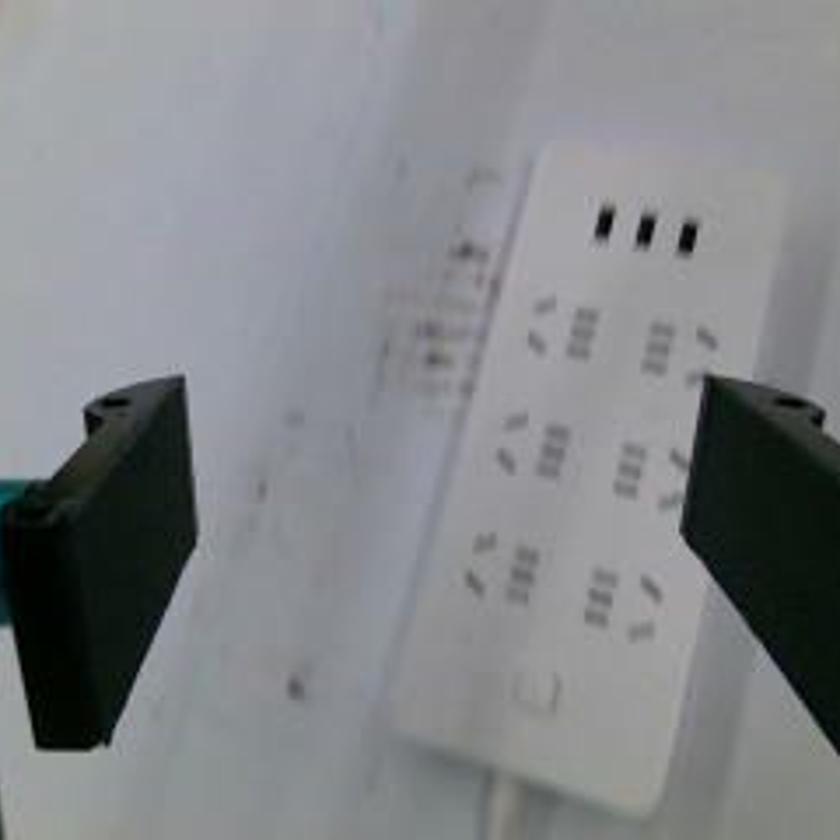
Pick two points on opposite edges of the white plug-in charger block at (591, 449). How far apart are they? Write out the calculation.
Physical size ≈ 21.3 cm
Edges: (521, 780), (653, 160)
Size in the image = √((653 − 521)² + (780 − 160)²) = 634 px
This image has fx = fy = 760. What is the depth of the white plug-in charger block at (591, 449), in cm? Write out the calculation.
Depth = focal length × physical size ÷ size in the image = 760 × 21.3 ÷ 634 = 25.5 cm
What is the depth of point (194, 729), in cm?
28.6
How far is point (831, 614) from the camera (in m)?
0.08
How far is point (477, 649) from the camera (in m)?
0.24
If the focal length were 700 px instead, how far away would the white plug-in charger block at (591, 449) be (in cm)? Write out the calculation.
Depth = focal length × physical size ÷ size in the image = 700 × 21.3 ÷ 634 = 23.5 cm
